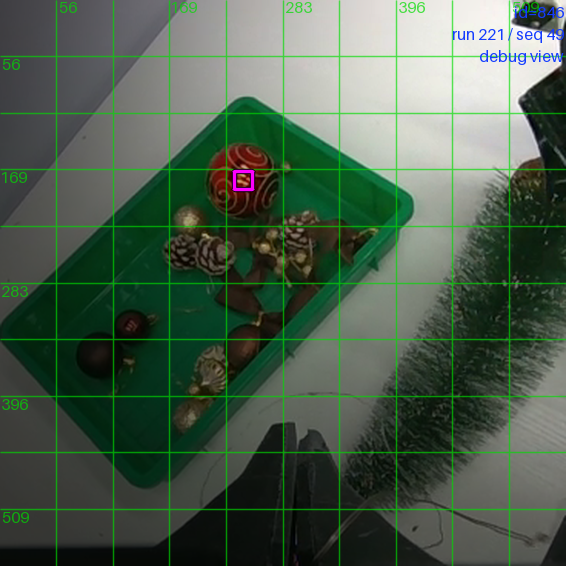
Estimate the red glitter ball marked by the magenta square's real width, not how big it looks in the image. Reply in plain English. Something like 7 cm.
